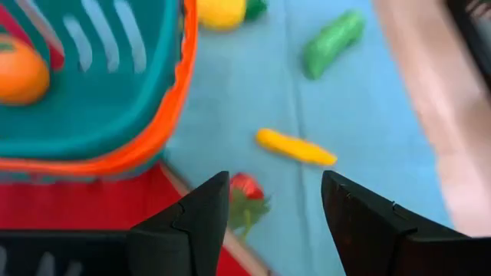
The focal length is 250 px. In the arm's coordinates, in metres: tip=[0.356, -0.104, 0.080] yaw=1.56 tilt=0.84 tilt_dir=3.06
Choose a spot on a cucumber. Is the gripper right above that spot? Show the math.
Cucumber: pixel (331, 44)
Spot straight below the gripper: (255, 217)
Offset right in the picture ≈ 0.074 m
Offset up in the picture ≈ 0.158 m
Picture right, in the arm's axes = (cos(yaw), sin(yaw)) = (cos(1.56), sin(1.56)) = (0.011, 1.000)
Picture up, in the arm's axes = (-sin(yaw), cos(yaw)) = (-1.000, 0.011)
Move = offset right * picture right + offset up * picture up = 0.074 * (0.011, 1.000) + 0.158 * (-1.000, 0.011) = (-0.157, 0.076) m
New position = tip + move = (0.356, -0.104) + (-0.157, 0.076) = (0.199, -0.028) m
Length of the move = sqrt((-0.157)^2 + 0.076^2) = 0.174 m
Lined up (within 0.02 m)? 0.174 >= 0.02, so no
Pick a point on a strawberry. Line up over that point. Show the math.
Strawberry: pixel (244, 192)
Spot straight below the gripper: (255, 217)
Offset right in the picture ≈ -0.008 m
Offset up in the picture ≈ 0.014 m
Picture right, in the arm's axes = (cos(yaw), sin(yaw)) = (cos(1.56), sin(1.56)) = (0.011, 1.000)
Picture up, in the arm's axes = (-sin(yaw), cos(yaw)) = (-1.000, 0.011)
Move = offset right * picture right + offset up * picture up = -0.008 * (0.011, 1.000) + 0.014 * (-1.000, 0.011) = (-0.014, -0.008) m
New position = tip + move = (0.356, -0.104) + (-0.014, -0.008) = (0.342, -0.112) m
Length of the move = sqrt((-0.014)^2 + (-0.008)^2) = 0.016 m
Lined up to begin with (within 0.02 m)? 0.016 < 0.02, so yes
